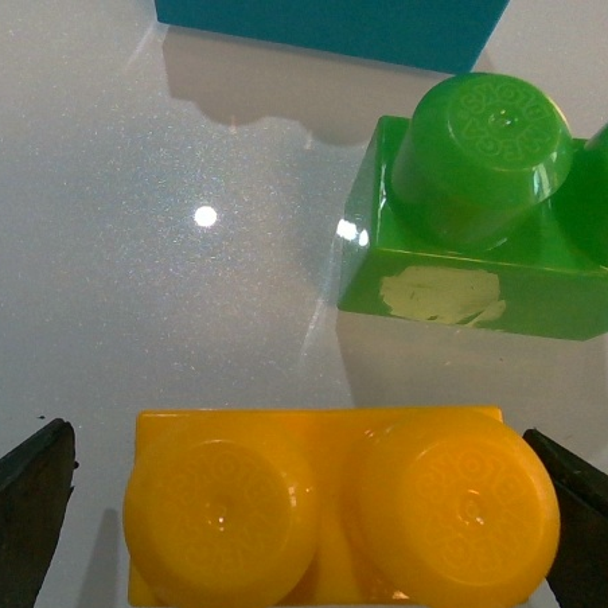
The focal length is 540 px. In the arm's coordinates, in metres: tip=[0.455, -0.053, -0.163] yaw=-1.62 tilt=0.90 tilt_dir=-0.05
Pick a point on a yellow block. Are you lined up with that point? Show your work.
Yellow block: at (257, 510)
Spot straight below the gripper: (288, 442)
Error right in the image ≈ -0.007 m
Error up in the image ≈ -0.013 m
Image right, in the arm's axes = (cos(yaw), sin(yaw)) = (cos(-1.62), sin(-1.62)) = (-0.049, -0.999)
Image up, in the arm's axes = (-sin(yaw), cos(yaw)) = (0.999, -0.049)
Move = error right × image right + error up × image up = -0.007 × (-0.049, -0.999) + (-0.013) × (0.999, -0.049) = (-0.013, 0.008) m
Goal = tip + move = (0.455, -0.053) + (-0.013, 0.008) = (0.442, -0.045) m
Distance to move = √((-0.013)² + 0.008²) = 0.015 m
Lined up (within 0.02 m)? 0.015 < 0.02, so yes
